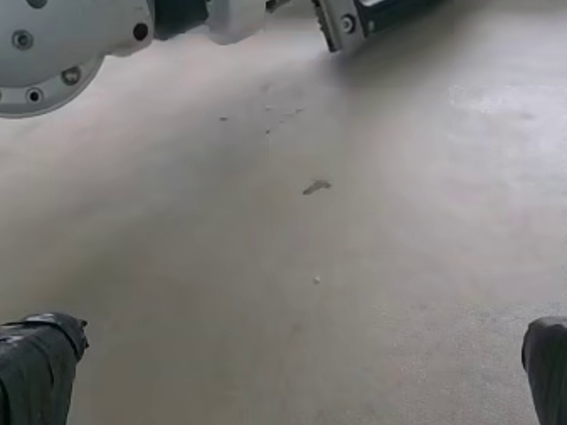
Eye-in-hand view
Input: how much further back is point (413, 289) compared to point (41, 380)
[A] 473 mm
[B] 262 mm
[C] 145 mm
[D] 80 mm
Output: [D]
Input: Work out how far point (352, 224) is from the camera's viewpoint.
[A] 94 mm
[B] 183 mm
Output: [B]
Input: Give me the range from the camera to point (54, 165).
[A] 102 mm
[B] 231 mm
[C] 154 mm
Output: [B]
Input: Is point (7, 69) or is point (557, 405) the farther one from the camera?
[A] point (557, 405)
[B] point (7, 69)
Output: [B]
